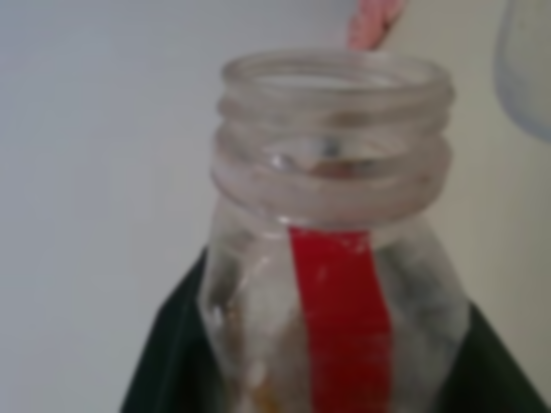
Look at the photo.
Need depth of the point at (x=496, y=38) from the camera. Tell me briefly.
Roughly 31.2 cm from the viewpoint.
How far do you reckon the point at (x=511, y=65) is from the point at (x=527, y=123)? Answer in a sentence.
My estimate is 6.2 cm.
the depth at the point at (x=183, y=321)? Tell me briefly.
About 6.5 cm.
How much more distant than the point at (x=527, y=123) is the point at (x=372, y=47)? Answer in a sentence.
My estimate is 35.5 cm.
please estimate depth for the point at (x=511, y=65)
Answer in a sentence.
The depth is 28.8 cm.
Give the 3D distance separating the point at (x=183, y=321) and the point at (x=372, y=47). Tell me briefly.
Around 66.6 cm, point to point.
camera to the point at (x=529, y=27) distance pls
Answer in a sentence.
I'd estimate 27.9 cm.
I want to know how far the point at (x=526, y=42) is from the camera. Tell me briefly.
About 28.0 cm from the camera.
